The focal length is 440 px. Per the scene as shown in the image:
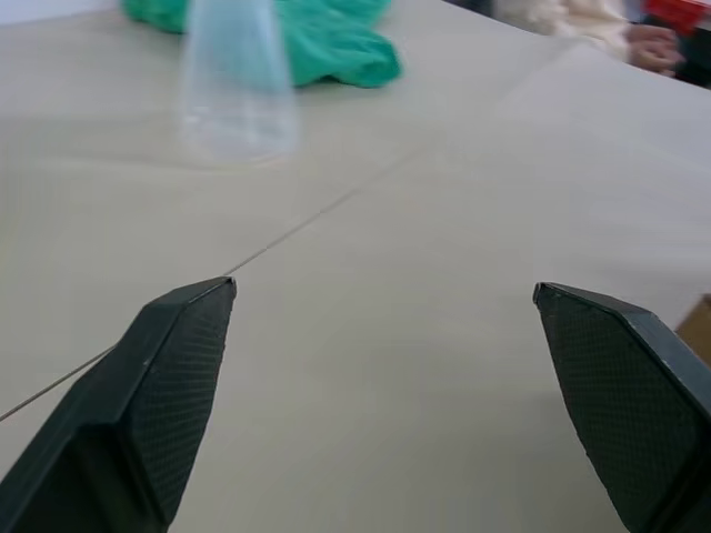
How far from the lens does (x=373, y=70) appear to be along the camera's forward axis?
15.54 inches

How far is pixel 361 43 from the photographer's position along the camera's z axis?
0.396 metres

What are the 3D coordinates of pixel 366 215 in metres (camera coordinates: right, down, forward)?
(0.007, -0.033, 0.272)

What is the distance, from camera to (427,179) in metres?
0.308

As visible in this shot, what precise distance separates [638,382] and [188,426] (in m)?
0.072

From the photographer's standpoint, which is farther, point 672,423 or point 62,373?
point 62,373

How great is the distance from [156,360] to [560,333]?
0.252ft

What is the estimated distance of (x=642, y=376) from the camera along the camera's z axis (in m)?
0.065

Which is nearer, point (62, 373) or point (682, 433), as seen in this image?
point (682, 433)

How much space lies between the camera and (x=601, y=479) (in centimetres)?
7.3

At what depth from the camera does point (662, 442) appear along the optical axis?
0.061 meters

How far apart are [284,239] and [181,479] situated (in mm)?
188

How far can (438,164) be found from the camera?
1.058 ft

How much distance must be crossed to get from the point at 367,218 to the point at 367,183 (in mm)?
37

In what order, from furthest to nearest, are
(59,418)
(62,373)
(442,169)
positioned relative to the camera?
(442,169) > (62,373) > (59,418)

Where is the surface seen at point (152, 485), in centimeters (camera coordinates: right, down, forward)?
(-2.9, 3.1, 6.1)

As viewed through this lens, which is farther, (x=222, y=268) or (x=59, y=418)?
(x=222, y=268)

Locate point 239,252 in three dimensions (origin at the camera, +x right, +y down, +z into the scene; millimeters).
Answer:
(-63, -9, 238)

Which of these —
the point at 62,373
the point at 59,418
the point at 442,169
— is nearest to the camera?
the point at 59,418

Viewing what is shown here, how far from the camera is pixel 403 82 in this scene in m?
0.421

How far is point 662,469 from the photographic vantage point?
0.200ft

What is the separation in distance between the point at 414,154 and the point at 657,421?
28.8cm
